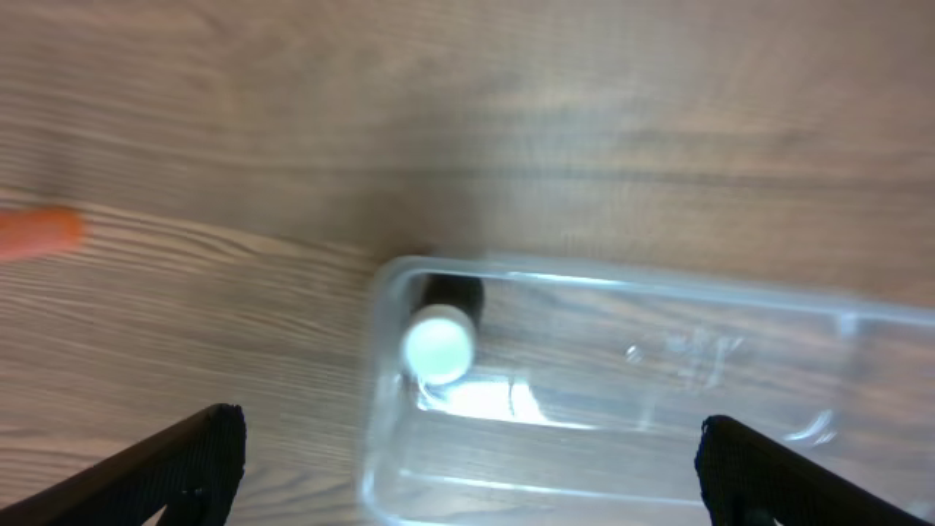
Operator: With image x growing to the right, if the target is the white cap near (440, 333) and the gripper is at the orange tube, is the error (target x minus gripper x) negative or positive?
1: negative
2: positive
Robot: 2: positive
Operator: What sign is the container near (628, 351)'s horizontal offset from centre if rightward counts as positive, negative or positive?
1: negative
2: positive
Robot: 2: positive
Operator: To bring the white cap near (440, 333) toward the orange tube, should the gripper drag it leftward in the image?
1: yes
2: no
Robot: 1: yes
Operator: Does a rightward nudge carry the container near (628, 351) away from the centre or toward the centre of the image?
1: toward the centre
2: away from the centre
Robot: 2: away from the centre
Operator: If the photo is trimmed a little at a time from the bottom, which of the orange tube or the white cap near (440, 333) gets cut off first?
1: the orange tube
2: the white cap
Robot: 2: the white cap
